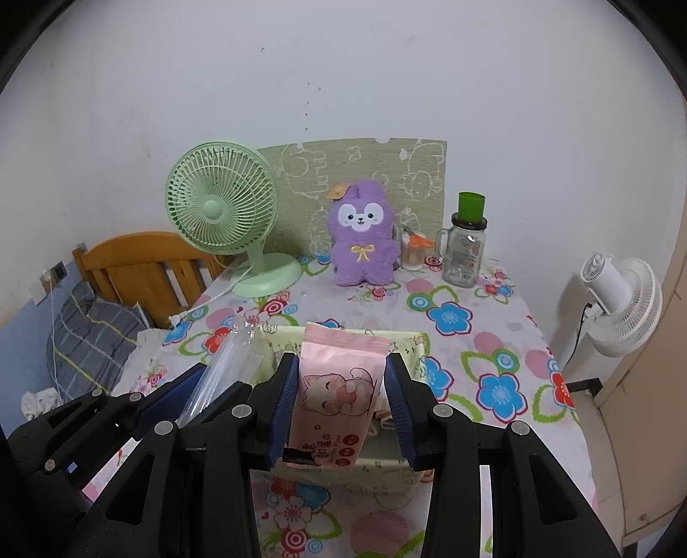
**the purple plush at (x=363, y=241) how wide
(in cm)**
I'd estimate 13.1 cm.

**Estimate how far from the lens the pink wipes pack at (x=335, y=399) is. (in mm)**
Depth: 116 mm.

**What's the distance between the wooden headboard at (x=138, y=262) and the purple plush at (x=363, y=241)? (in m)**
The distance is about 0.785 m.

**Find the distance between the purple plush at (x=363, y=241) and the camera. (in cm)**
It's about 49.9 cm away.

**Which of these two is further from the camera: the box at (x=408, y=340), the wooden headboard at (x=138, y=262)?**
Farther: the wooden headboard

